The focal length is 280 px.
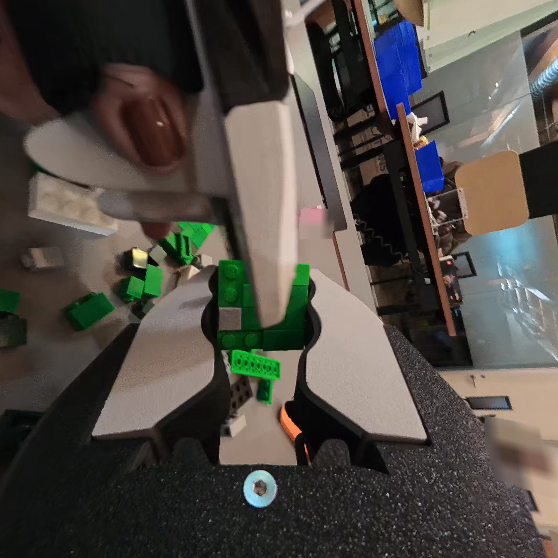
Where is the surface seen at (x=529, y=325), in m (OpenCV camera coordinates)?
(2.758, 0.546, 3.289)

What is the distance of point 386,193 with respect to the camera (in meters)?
1.69

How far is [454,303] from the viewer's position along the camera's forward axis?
181.6 centimetres

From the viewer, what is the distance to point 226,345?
9.6 centimetres

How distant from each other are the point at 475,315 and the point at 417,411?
413.3 centimetres

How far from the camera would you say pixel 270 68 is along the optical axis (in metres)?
0.06

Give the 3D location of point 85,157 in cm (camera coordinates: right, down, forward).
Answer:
(-4.8, -2.9, 6.9)

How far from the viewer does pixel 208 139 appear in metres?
0.07

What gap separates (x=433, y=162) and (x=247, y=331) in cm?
182.6

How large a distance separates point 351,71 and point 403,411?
74.17 inches

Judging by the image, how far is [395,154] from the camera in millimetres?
1553

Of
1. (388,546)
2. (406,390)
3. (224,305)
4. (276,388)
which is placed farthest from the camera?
(276,388)

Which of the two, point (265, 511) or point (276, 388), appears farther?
point (276, 388)

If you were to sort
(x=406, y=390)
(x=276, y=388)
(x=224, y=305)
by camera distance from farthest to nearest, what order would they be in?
1. (x=276, y=388)
2. (x=224, y=305)
3. (x=406, y=390)

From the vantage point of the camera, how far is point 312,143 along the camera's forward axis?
1.538 ft

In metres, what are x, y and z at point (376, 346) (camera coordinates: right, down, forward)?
(0.029, 0.021, 0.085)

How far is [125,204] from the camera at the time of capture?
9.1 centimetres

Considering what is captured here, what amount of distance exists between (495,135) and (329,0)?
212.6cm

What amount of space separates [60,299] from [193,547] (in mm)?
114

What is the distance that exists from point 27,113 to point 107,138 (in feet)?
0.14

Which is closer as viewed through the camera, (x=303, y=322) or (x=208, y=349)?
(x=208, y=349)

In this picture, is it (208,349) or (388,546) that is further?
(208,349)

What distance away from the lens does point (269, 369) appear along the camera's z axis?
0.751 feet
